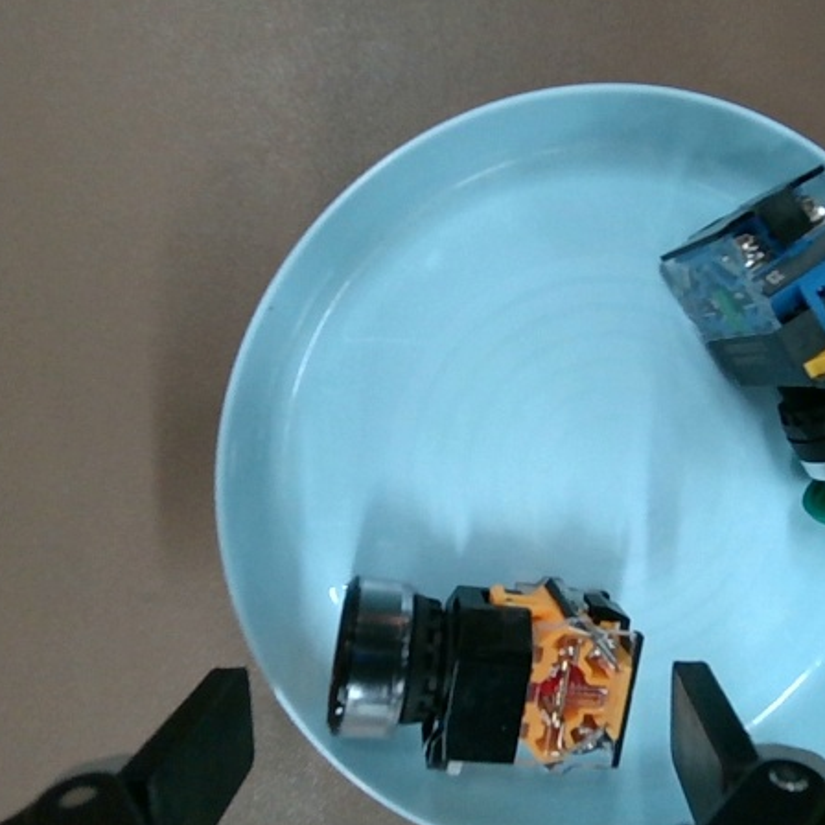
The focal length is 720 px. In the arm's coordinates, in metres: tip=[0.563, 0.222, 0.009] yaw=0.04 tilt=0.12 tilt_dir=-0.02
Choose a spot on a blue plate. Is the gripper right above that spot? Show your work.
Blue plate: pixel (477, 395)
Where the gripper would land: (465, 681)
Offset right in the picture ≈ 0.006 m
Offset up in the picture ≈ 0.065 m
Picture right, in the arm's axes = (cos(yaw), sin(yaw)) = (cos(0.04), sin(0.04)) = (0.999, 0.040)
Picture up, in the arm's axes = (-sin(yaw), cos(yaw)) = (-0.040, 0.999)
Move = offset right · picture right + offset up · picture up = 0.006 · (0.999, 0.040) + 0.065 · (-0.040, 0.999) = (0.003, 0.065) m
Target = tip + move = (0.563, 0.222) + (0.003, 0.065) = (0.566, 0.287) m
Length of the move = √(0.003² + 0.065²) = 0.065 m
Lined up (within 0.02 m)? 0.065 ≥ 0.02, so no
